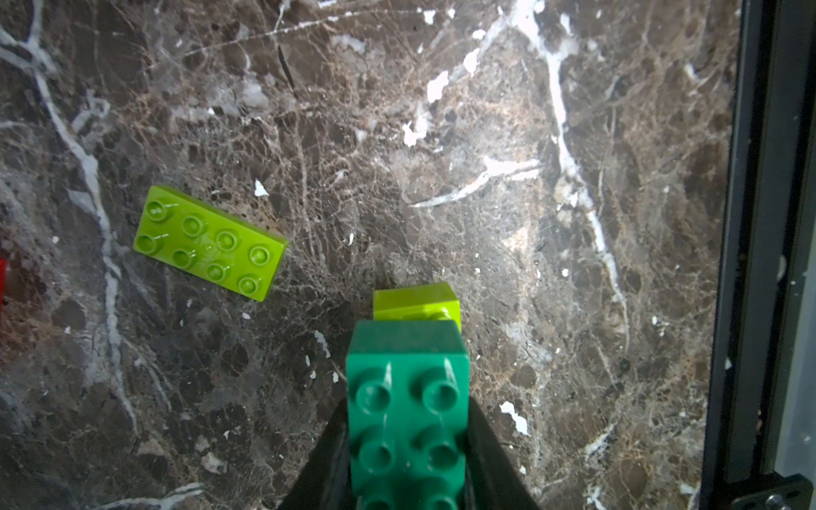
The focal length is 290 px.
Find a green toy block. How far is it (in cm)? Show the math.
Pixel: (188, 234)
Opposite edges: (194, 274), (221, 211)
Apparent size = √((221 − 194)² + (274 − 211)²) = 69 px
Actual size ≈ 3.3 cm
Depth = focal length × actual size ÷ apparent size = 290 × 3.3 ÷ 69 = 13.9 cm
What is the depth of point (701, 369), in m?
0.20
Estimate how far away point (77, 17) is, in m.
0.12
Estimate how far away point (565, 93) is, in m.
0.15
